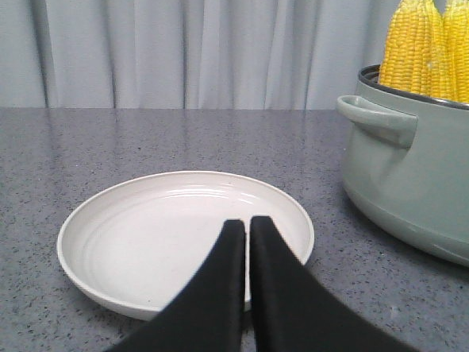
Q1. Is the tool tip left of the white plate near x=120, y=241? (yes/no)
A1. No.

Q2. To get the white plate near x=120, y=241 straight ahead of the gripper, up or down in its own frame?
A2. Down.

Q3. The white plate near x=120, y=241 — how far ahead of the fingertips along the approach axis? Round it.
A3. About 0.17 meters.

